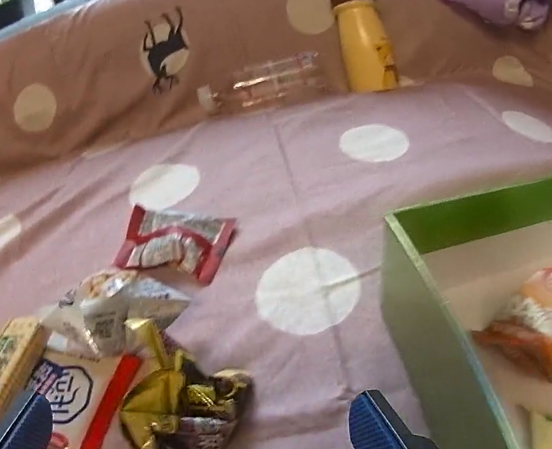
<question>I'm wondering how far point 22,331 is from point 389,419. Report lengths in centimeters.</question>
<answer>Roughly 23.5cm.</answer>
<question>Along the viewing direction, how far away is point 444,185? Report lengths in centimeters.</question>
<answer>Roughly 32.1cm.</answer>
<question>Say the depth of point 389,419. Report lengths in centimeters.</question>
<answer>Roughly 9.3cm.</answer>
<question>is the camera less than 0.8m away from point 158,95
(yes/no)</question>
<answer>Yes.</answer>
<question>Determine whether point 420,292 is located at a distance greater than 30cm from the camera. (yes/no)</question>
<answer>No.</answer>
